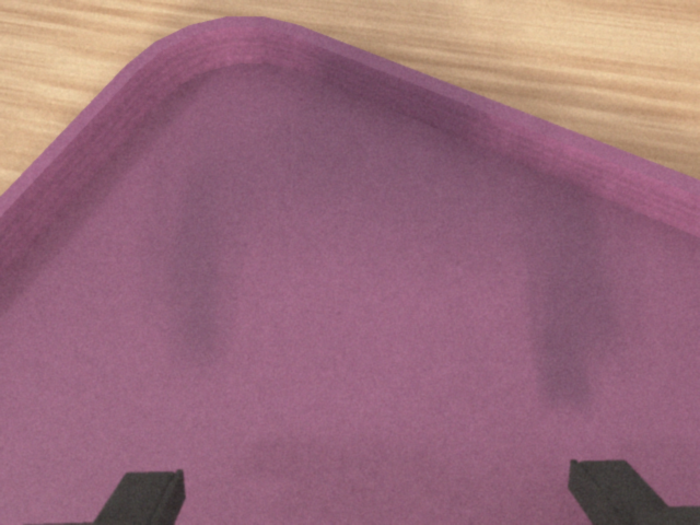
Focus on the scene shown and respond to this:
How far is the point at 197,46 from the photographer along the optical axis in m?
0.209

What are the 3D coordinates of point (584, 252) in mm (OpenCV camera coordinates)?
(84, -4, 177)

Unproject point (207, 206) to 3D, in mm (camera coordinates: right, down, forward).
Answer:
(-56, -22, 194)

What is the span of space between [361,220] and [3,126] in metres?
0.168

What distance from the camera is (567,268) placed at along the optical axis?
0.573 ft

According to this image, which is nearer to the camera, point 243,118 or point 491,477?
point 491,477

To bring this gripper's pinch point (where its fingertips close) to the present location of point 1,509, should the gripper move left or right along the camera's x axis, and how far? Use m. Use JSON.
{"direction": "left", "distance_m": 0.116}

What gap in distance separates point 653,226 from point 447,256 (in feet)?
0.247

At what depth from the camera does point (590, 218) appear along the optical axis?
0.597 ft

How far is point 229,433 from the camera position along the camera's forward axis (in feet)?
0.522

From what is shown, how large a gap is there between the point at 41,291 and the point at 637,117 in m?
0.243

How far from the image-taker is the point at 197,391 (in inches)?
6.50

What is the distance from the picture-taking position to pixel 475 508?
0.481 ft

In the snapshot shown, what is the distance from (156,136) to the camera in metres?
0.209

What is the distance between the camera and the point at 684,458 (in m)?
0.149

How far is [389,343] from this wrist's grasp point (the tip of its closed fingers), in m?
0.045

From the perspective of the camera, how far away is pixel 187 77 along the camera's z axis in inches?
8.60

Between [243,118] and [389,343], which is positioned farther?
[243,118]

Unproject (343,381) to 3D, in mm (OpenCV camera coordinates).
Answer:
(-2, 39, 164)

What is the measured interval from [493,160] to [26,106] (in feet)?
0.680

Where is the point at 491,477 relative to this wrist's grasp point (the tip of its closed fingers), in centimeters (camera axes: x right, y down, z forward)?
(3.5, 0.6, 1.4)

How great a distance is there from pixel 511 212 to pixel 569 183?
0.085ft

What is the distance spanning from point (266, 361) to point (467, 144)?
0.376 ft
